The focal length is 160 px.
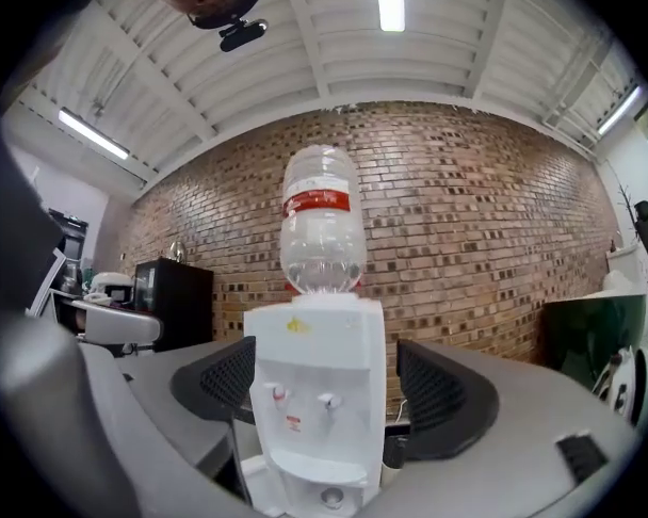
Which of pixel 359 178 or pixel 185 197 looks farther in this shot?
pixel 185 197

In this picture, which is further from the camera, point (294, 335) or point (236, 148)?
point (236, 148)

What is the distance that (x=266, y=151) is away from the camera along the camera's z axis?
1149mm

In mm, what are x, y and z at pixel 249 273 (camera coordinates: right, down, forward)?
(-462, 90, 953)

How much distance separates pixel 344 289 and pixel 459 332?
774 millimetres

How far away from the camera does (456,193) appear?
77.8 centimetres

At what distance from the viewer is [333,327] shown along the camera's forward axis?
0.864 ft

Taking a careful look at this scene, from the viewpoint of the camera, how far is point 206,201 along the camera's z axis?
1.190m

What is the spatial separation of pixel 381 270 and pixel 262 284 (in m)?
0.677

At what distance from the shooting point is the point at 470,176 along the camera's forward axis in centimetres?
77.2

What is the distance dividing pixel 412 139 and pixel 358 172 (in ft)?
1.738

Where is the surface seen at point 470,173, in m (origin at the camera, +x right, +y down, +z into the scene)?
(0.994, -0.589, 0.775)

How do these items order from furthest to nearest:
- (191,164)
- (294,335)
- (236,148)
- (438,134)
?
(191,164)
(236,148)
(438,134)
(294,335)

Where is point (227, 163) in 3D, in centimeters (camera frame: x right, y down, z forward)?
(-89.8, -88.0, 123.8)

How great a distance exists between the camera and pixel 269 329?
0.983ft

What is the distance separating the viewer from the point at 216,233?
3.549 ft

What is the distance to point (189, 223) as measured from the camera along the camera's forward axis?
1.193m

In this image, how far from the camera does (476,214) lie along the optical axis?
72.6cm

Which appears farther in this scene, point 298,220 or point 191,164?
point 191,164

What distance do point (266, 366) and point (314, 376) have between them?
0.347 feet

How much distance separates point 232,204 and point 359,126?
1150 mm

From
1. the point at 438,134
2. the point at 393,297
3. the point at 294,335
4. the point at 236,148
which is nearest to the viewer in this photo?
the point at 294,335

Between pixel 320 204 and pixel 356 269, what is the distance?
0.584ft
